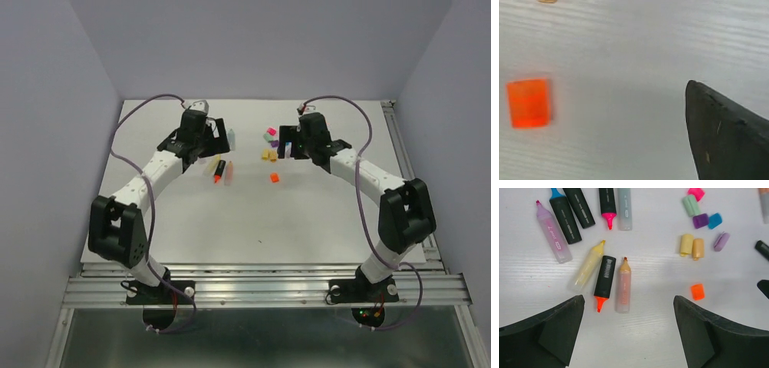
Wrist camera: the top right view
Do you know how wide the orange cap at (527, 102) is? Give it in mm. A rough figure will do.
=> 28 millimeters
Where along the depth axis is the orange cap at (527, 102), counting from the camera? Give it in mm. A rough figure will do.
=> Maybe 270 millimeters.
